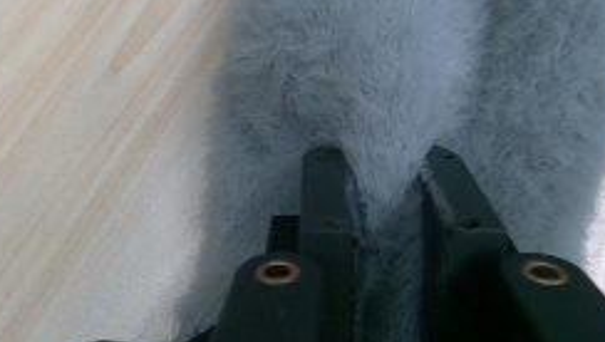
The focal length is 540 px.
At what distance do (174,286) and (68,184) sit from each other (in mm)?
37

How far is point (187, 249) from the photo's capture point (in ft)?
0.408

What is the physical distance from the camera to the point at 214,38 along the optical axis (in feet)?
0.491

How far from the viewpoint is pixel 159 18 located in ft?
0.500

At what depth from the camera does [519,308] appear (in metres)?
0.065

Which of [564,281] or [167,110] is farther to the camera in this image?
[167,110]

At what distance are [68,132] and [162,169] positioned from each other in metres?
0.027

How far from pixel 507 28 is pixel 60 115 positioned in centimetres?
11.4

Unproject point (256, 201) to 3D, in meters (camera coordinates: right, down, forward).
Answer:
(-0.009, 0.006, 0.112)

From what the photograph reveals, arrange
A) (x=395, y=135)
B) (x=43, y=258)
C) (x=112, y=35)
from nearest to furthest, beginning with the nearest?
1. (x=395, y=135)
2. (x=43, y=258)
3. (x=112, y=35)

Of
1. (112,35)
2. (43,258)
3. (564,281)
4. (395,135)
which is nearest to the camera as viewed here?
(564,281)

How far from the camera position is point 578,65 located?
0.117 metres

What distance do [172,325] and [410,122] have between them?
2.62 inches

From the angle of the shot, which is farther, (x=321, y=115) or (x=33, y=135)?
(x=33, y=135)

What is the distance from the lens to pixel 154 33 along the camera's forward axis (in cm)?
15.0

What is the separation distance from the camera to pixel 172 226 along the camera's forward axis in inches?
5.06

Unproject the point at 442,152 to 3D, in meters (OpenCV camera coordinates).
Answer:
(0.027, -0.004, 0.102)

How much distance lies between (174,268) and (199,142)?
31 millimetres

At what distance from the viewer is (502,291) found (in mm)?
69

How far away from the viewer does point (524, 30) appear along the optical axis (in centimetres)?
12.2

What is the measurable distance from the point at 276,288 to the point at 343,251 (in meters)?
0.013

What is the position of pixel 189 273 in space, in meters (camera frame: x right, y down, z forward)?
(-0.025, 0.023, 0.122)

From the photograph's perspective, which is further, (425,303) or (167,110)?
(167,110)
